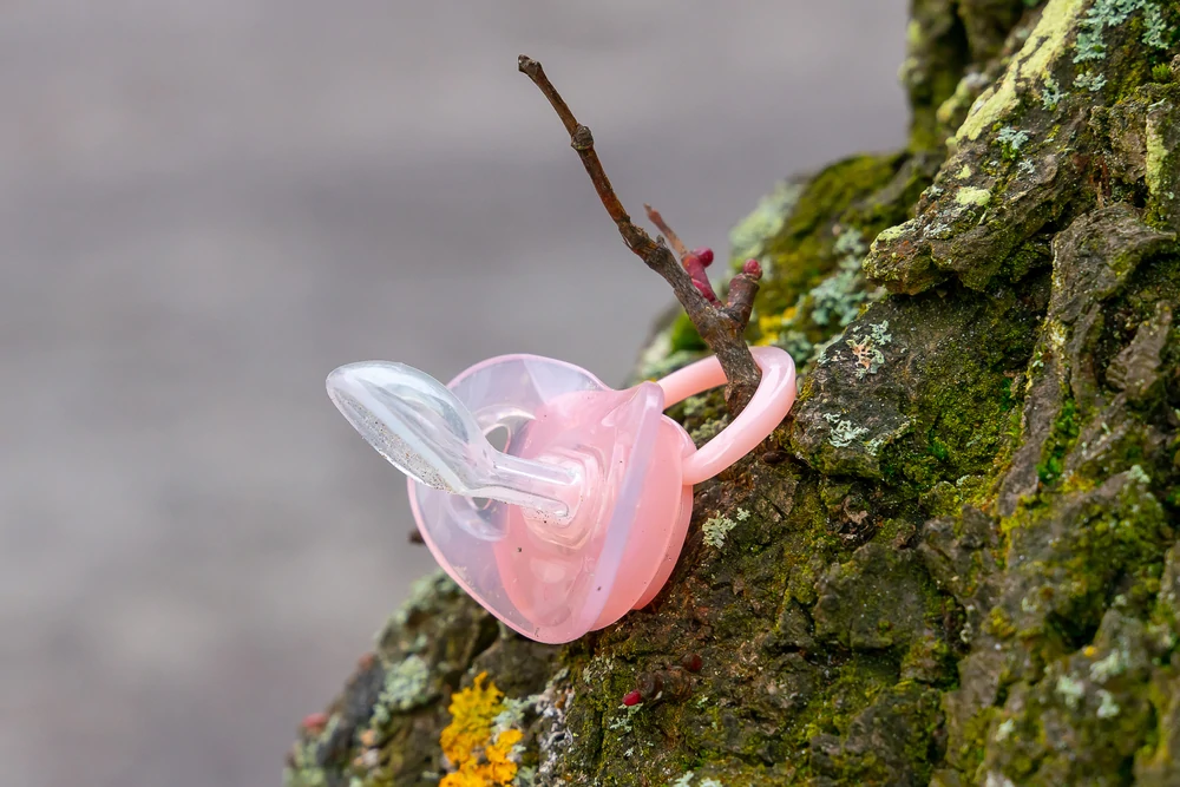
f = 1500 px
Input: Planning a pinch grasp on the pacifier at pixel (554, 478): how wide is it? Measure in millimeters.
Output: Around 37 millimetres.
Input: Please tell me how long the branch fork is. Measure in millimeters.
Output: Around 55 millimetres.
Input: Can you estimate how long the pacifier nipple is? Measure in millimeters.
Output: Around 36 millimetres.
